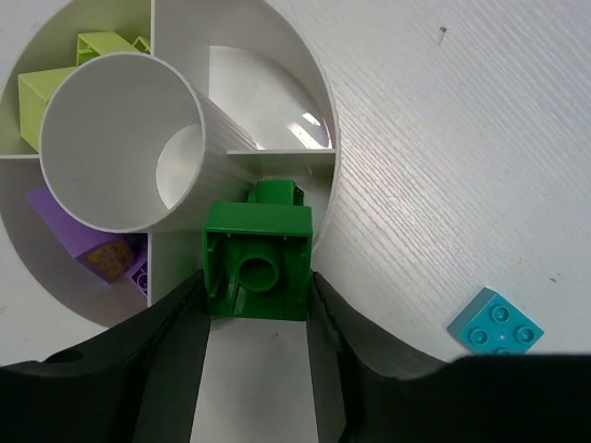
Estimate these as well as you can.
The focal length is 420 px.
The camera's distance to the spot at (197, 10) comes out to 18.2 centimeters.
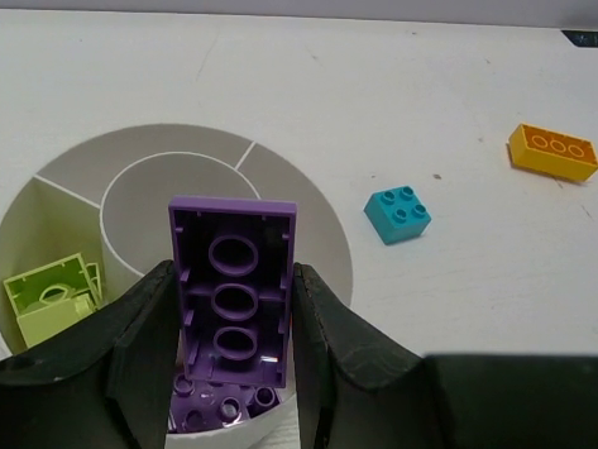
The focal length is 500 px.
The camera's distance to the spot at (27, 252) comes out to 20.3 centimeters.
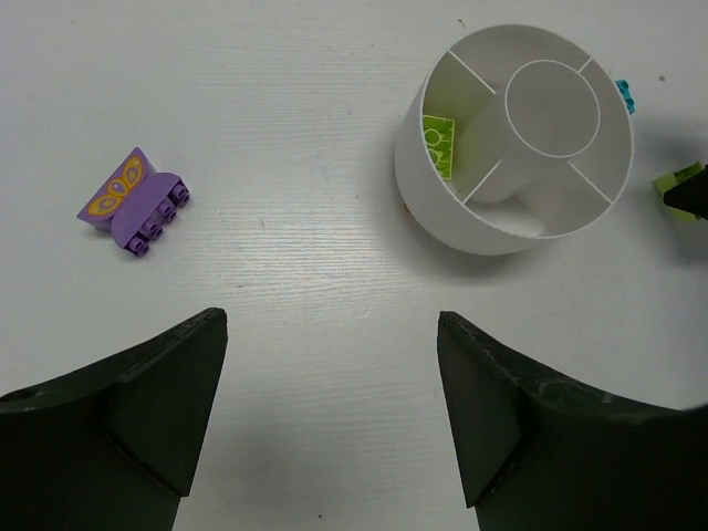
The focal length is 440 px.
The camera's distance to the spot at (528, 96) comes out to 27.3 centimeters.
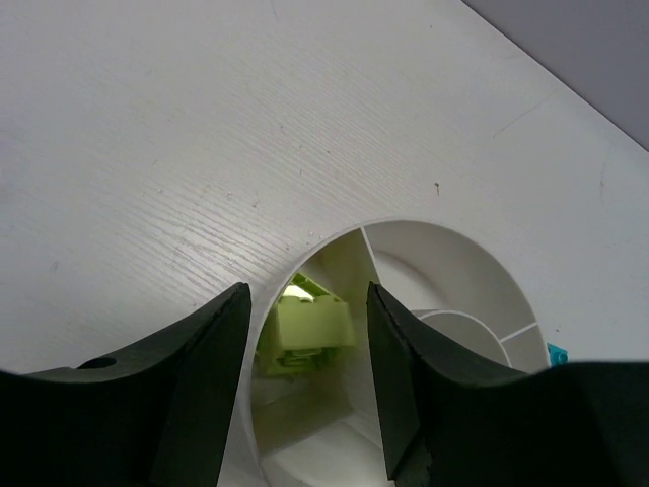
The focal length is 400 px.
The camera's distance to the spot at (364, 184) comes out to 28.8 centimeters.
